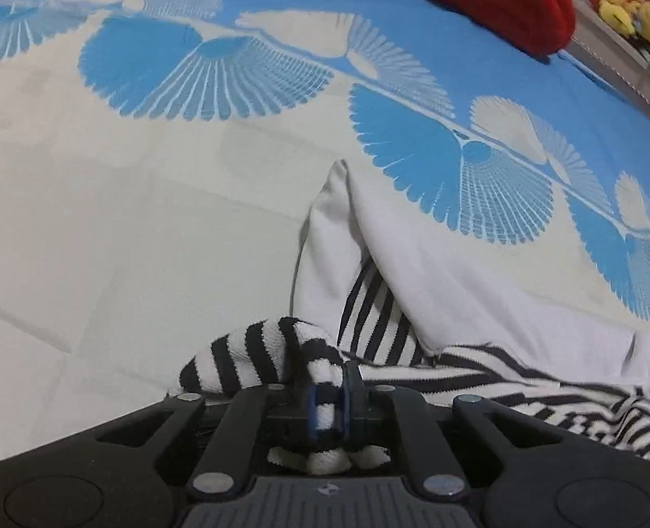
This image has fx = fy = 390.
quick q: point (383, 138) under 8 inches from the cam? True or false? false
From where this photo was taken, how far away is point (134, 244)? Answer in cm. 24.2 centimeters
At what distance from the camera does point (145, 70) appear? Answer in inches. 12.6 inches
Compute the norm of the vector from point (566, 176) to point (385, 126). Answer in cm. 29.4 centimeters
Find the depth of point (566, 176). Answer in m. 0.471 meters
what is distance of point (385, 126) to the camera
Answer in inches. 14.9 inches
